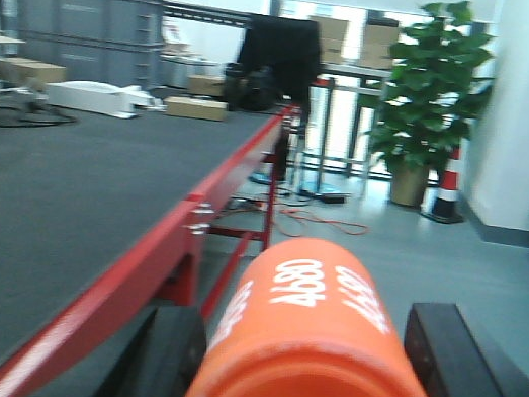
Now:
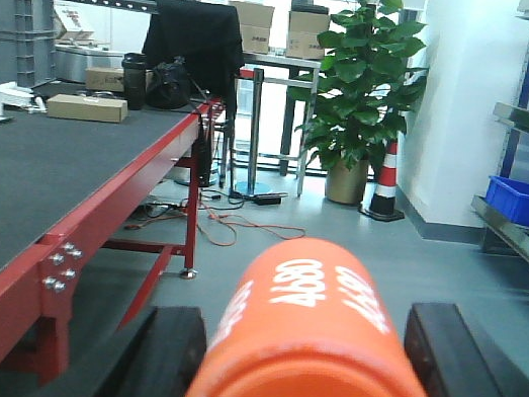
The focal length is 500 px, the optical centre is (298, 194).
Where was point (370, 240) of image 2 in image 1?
[429, 240]
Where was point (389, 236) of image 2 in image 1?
[451, 237]
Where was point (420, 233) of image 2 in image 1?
[479, 236]
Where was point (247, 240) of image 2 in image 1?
[314, 233]
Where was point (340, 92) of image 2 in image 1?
[407, 100]
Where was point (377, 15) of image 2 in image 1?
[447, 28]
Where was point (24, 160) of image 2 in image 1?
[156, 145]
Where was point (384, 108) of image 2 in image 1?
[450, 116]
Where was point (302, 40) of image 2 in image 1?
[374, 51]
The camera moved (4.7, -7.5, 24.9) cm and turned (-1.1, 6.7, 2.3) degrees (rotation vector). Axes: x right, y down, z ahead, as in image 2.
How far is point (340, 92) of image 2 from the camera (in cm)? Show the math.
In image 1: (407, 100)
Lens distortion: small
Without the rotation = (407, 100) rotated by (1.1, -6.7, -2.3) degrees = (343, 89)
Shift in x = 343 - 340 = 3 px, too small to triangulate
Depth: about 309.8 cm
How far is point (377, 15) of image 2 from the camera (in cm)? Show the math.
In image 1: (447, 28)
Lens distortion: small
Without the rotation = (447, 28) rotated by (1.1, -6.7, -2.3) degrees = (379, 17)
Shift in x = 379 - 377 = 2 px, too small to triangulate
Depth: about 304.3 cm
